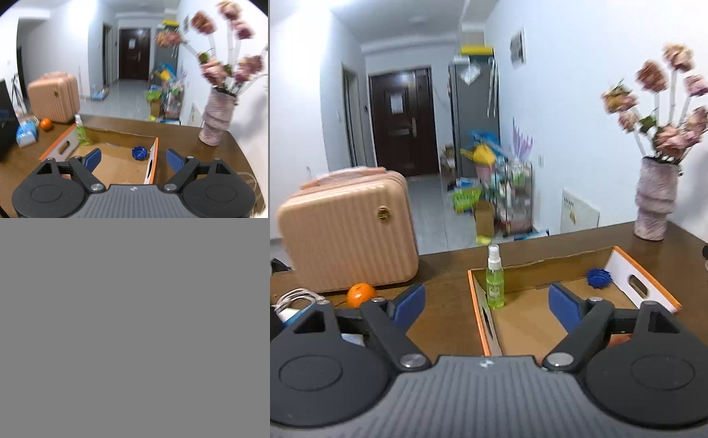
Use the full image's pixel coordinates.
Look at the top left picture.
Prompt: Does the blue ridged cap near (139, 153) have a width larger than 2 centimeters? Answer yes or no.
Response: Yes.

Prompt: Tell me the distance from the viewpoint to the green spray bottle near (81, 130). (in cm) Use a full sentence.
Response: The green spray bottle near (81, 130) appears at a camera distance of 42.0 centimeters.

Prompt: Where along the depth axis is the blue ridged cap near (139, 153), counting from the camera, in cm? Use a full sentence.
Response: The distance from the camera to the blue ridged cap near (139, 153) is 40.9 centimeters.

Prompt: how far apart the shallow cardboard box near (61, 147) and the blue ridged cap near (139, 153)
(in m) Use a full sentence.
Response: A string stretched from the shallow cardboard box near (61, 147) to the blue ridged cap near (139, 153) would measure 0.274 meters.

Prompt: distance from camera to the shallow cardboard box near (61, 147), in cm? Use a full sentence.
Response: From the viewpoint of this photo, the shallow cardboard box near (61, 147) is 37.8 centimeters away.

